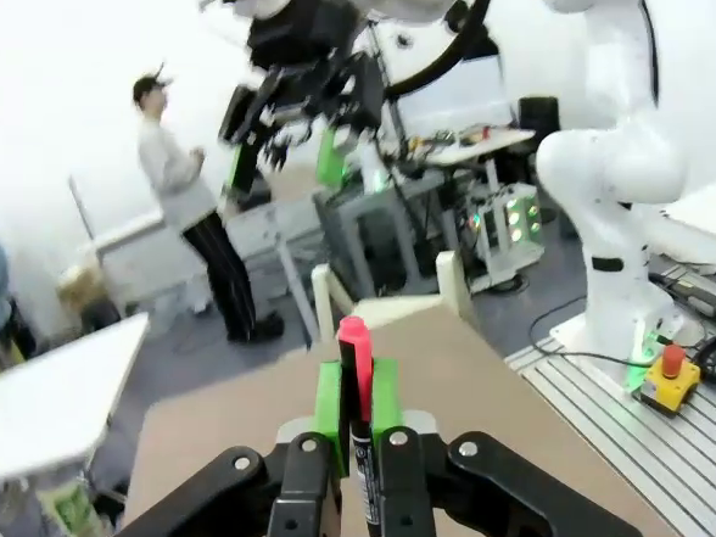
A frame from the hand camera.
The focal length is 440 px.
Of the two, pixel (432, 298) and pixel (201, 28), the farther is pixel (201, 28).
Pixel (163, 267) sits 3.81 m from the camera.
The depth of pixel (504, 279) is 2.51 m.
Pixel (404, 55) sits 3.22 m from the camera.
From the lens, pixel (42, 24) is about 2.78 m away.
